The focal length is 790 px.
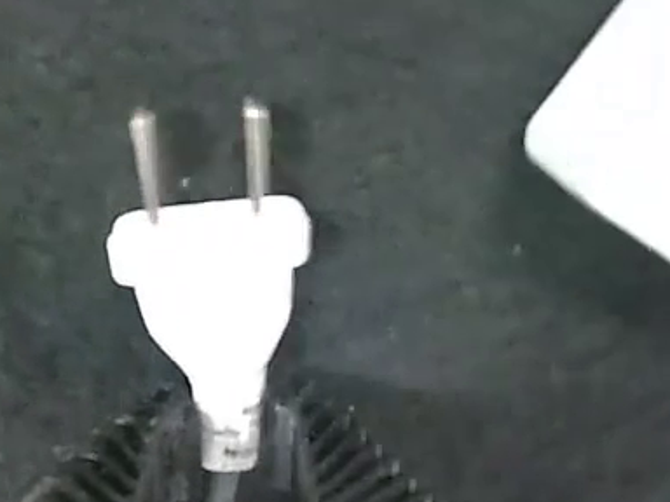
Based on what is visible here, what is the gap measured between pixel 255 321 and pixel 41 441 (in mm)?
41

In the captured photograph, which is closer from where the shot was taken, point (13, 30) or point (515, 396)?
point (13, 30)

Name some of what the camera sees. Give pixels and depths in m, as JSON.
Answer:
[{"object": "plug", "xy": [210, 278], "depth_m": 0.099}]

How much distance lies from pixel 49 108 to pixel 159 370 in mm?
40

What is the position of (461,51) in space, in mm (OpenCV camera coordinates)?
(15, -24, 98)

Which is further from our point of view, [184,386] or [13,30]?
[184,386]

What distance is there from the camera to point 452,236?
0.106 m

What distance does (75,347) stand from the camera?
0.110m

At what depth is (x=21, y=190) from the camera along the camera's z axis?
10.1cm

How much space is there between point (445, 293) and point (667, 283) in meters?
0.030

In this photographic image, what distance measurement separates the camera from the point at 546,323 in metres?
0.112

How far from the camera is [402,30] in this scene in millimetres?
96

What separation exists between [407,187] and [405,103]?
0.011 metres

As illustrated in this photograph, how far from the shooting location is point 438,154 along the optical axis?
0.335ft

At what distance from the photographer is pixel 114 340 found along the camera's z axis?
110 mm

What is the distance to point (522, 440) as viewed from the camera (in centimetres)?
12.0

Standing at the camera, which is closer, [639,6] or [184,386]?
[639,6]

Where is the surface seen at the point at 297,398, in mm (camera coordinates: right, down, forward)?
(-5, 21, 114)
